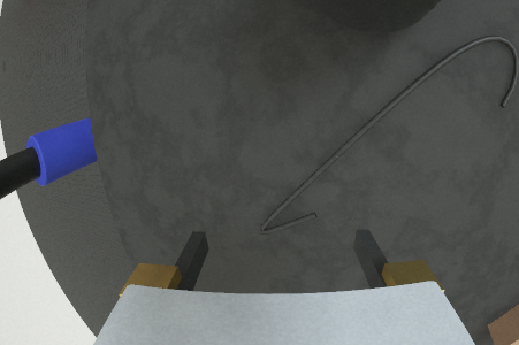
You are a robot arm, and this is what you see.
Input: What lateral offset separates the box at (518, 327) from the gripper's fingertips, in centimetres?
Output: right by 25.8
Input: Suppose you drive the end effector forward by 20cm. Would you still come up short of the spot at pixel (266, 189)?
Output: no
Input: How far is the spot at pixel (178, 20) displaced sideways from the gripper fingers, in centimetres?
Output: left by 7.9
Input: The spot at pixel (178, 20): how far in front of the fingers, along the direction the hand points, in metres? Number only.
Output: 0.100
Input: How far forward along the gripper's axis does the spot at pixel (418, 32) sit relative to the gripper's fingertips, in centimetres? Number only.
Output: 5.6
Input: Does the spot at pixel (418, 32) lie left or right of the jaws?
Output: right
